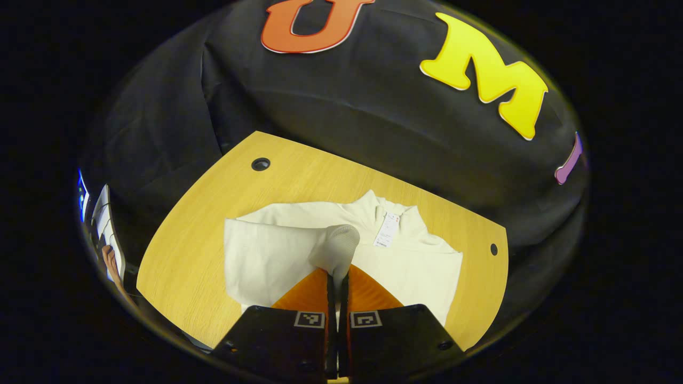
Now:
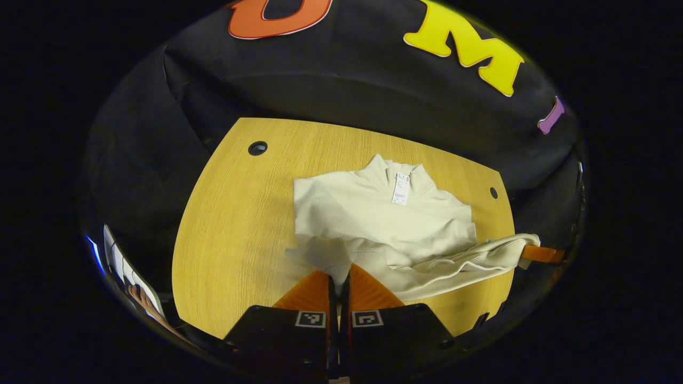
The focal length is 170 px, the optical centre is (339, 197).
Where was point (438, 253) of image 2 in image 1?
hidden
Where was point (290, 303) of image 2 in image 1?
on the gripper
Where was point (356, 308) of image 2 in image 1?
on the gripper
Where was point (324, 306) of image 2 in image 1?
on the gripper
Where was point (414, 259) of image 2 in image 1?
hidden
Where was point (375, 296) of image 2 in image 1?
on the gripper
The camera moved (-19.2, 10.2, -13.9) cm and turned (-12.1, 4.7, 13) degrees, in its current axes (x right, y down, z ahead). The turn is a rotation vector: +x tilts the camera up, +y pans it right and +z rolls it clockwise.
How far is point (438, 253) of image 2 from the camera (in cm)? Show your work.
Match in image 1: hidden, so can't triangulate
Depth ≈ 33.7 cm
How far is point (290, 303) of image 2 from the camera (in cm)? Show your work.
Match in image 1: it moves with the camera, so can't triangulate
Depth ≈ 8.0 cm
